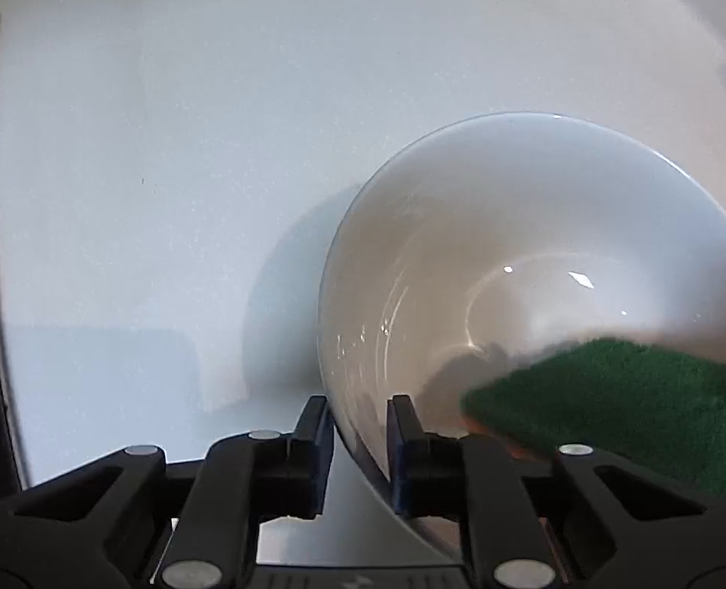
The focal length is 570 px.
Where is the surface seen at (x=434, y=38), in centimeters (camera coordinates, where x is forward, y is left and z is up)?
(31.1, -4.2, 15.0)

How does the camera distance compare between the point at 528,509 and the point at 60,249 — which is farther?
the point at 60,249

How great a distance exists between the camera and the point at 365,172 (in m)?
0.265

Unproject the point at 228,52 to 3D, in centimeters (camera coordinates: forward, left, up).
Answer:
(29.6, 7.6, 13.6)

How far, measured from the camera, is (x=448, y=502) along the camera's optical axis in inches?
3.90

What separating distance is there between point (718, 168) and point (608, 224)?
17.2 centimetres

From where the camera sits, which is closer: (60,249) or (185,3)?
(60,249)

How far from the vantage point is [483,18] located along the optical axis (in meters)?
0.324

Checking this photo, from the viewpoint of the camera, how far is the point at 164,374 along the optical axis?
0.218 m

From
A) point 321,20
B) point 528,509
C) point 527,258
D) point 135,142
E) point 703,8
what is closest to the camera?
point 528,509

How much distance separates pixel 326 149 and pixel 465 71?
98 mm

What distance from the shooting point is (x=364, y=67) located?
29.6 centimetres

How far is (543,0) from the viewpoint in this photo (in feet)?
1.114

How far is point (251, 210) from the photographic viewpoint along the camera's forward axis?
25.2cm

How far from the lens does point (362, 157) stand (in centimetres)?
26.9

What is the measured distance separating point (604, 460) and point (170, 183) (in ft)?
0.748

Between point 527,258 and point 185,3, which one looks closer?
point 527,258

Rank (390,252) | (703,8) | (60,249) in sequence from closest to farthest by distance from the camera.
(390,252) → (60,249) → (703,8)

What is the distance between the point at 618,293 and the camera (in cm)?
19.3

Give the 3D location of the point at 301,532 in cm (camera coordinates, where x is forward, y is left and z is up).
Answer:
(19.6, 2.2, -8.7)

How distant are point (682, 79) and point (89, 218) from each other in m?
0.367

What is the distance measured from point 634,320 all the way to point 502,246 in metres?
0.056

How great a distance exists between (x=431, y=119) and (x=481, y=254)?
116 mm
